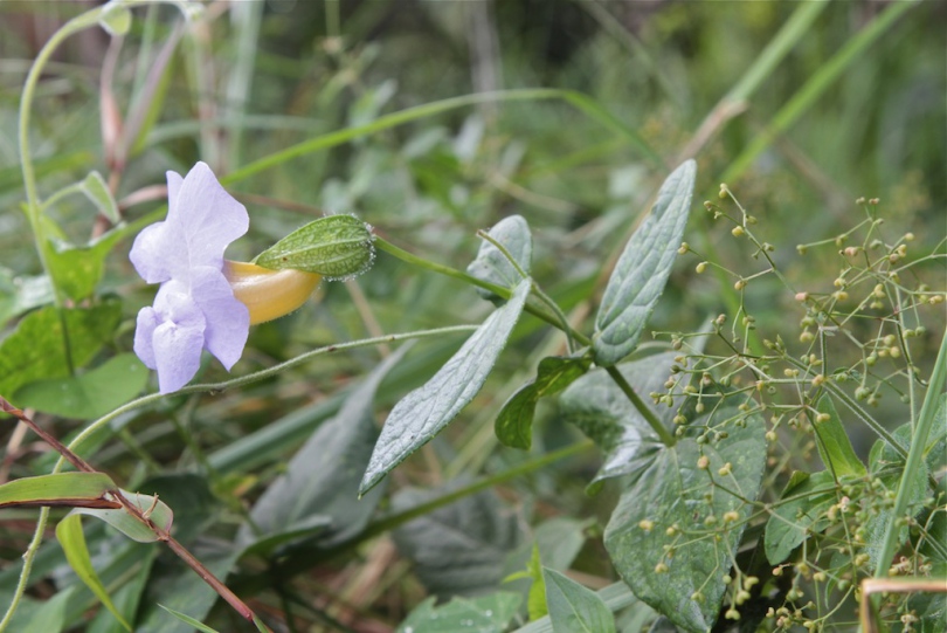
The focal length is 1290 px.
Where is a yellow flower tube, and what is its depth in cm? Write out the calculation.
Pixel: (269, 289)
Edges: (227, 280), (311, 294)
Apparent span = sqrt((311 - 227)^2 + (294 - 280)^2) = 85 px
Physical span: about 1.9 cm
Depth = focal length * physical span / apparent span = 1290 * 1.9 / 85 = 28.8 cm
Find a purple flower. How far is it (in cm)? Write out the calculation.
Pixel: (189, 280)
Edges: (180, 387), (199, 163)
Apparent span = sqrt((199 - 180)^2 + (387 - 163)^2) = 225 px
Physical span: about 4.6 cm
Depth = focal length * physical span / apparent span = 1290 * 4.6 / 225 = 26.4 cm
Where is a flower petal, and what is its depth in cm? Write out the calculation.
Pixel: (177, 337)
Edges: (175, 390), (177, 281)
Apparent span = sqrt((177 - 175)^2 + (390 - 281)^2) = 109 px
Physical span: about 2.2 cm
Depth = focal length * physical span / apparent span = 1290 * 2.2 / 109 = 26.0 cm
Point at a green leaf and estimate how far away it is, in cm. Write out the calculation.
Pixel: (689, 518)
Edges: (651, 605), (735, 411)
Apparent span = sqrt((735 - 651)^2 + (605 - 411)^2) = 211 px
Physical span: about 4.4 cm
Depth = focal length * physical span / apparent span = 1290 * 4.4 / 211 = 26.9 cm
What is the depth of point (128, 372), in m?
0.343
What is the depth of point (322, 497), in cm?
36.5
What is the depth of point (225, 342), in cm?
26.4
